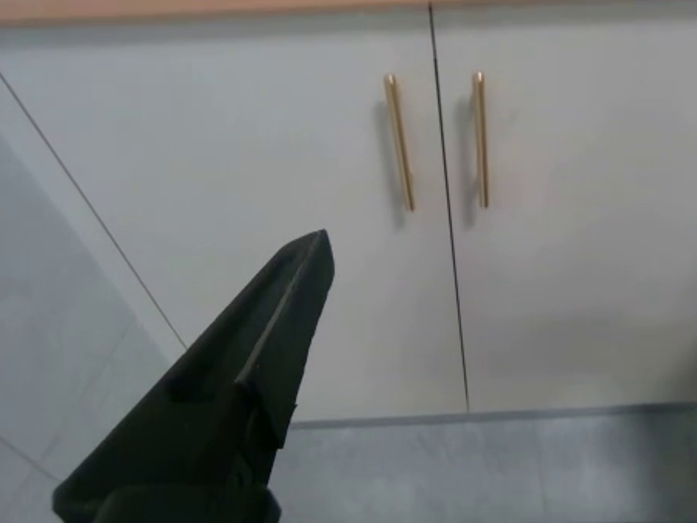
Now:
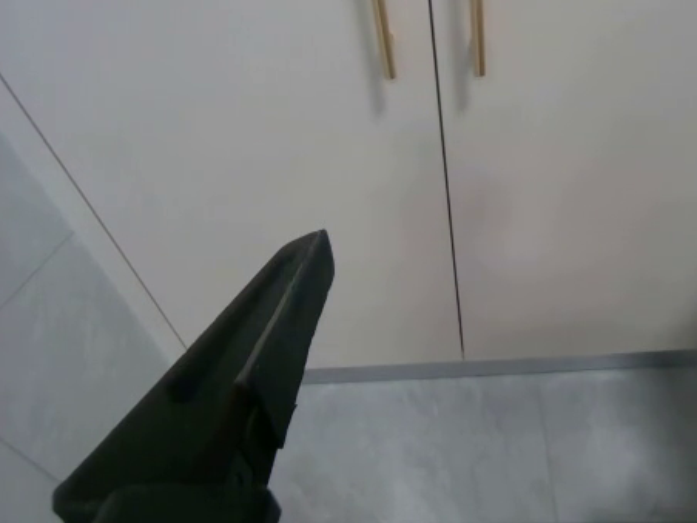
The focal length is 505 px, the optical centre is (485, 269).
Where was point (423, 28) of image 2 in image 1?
[437, 168]
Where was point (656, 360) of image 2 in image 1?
[642, 408]
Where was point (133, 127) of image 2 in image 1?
[191, 241]
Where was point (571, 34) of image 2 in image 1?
[561, 171]
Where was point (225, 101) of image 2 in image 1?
[270, 222]
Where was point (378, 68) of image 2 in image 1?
[400, 199]
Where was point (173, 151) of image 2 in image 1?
[223, 259]
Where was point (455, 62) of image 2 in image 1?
[464, 191]
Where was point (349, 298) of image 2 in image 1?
[368, 365]
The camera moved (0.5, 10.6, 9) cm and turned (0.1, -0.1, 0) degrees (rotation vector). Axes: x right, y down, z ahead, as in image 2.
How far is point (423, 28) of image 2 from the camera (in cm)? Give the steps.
In image 1: (437, 168)
Lens distortion: small
Without the rotation = (437, 168) rotated by (-0.1, 0.1, 0) degrees = (438, 169)
Parallax in y = 169 - 28 = 141 px
Pixels from centre = 169 - 269 = -100 px
Depth = (focal length · move down - pixels from centre · move ahead) / parallax = (505 · 10.6 - (-100) · 9) / 141 = (5353 - (-900)) / 141 = 6253 / 141 = 44.3 cm
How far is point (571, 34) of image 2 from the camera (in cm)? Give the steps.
In image 1: (561, 171)
Lens distortion: small
Without the rotation = (561, 171) rotated by (-0.1, 0.1, 0) degrees = (562, 172)
Parallax in y = 172 - 34 = 138 px
Pixels from centre = 172 - 269 = -97 px
Depth = (focal length · move down - pixels from centre · move ahead) / parallax = (505 · 10.6 - (-97) · 9) / 138 = (5353 - (-873)) / 138 = 6226 / 138 = 45.1 cm
